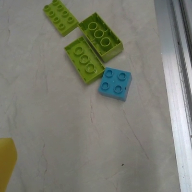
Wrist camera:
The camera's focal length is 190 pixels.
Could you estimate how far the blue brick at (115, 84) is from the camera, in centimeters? 22.0
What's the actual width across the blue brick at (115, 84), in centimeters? 3.3
